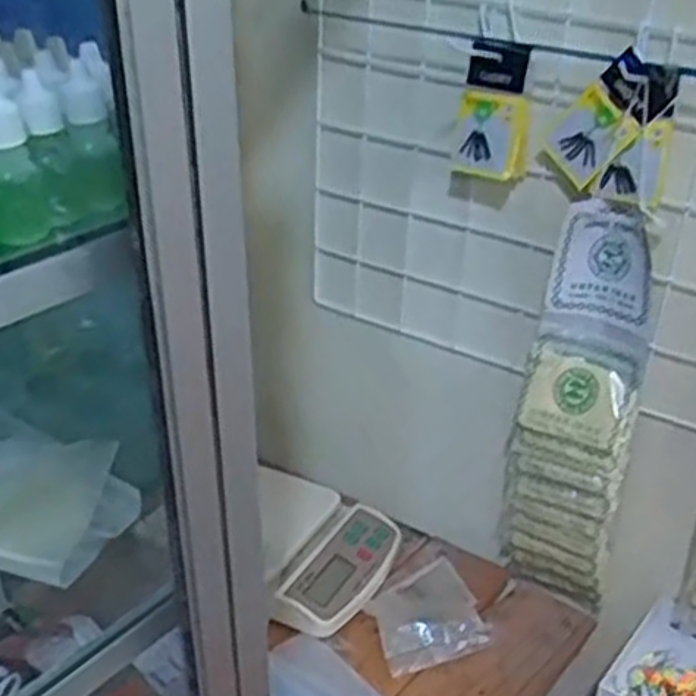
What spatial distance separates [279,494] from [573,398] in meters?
0.269

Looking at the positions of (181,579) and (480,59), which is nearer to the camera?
(181,579)

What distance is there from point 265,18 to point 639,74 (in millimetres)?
326

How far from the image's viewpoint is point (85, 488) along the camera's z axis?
566mm

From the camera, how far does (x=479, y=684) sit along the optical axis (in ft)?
2.603

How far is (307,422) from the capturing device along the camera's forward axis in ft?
3.368

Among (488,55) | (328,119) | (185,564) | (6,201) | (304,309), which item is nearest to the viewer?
(6,201)

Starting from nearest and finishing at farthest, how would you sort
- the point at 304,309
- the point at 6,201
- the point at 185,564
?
the point at 6,201 → the point at 185,564 → the point at 304,309

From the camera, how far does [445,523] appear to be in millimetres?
1013

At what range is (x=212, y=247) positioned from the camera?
438 millimetres

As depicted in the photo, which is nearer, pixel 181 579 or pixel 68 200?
pixel 68 200

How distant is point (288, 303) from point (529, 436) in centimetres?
28.0

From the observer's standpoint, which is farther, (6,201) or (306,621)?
(306,621)

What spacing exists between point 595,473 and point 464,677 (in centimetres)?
20.4

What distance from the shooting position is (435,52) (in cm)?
79.4

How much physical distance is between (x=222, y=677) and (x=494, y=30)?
1.688ft

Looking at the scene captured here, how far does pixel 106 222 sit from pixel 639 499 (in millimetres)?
589

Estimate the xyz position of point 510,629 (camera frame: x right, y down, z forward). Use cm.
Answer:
(14.5, 25.1, 85.3)

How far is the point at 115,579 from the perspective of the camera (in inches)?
26.90

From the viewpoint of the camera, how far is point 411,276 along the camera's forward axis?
0.895 metres

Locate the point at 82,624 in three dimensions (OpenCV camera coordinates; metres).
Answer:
(-0.181, 0.189, 0.658)

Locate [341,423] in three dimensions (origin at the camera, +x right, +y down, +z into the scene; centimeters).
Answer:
(-0.7, 7.9, 101.2)

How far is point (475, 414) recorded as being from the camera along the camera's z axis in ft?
3.055
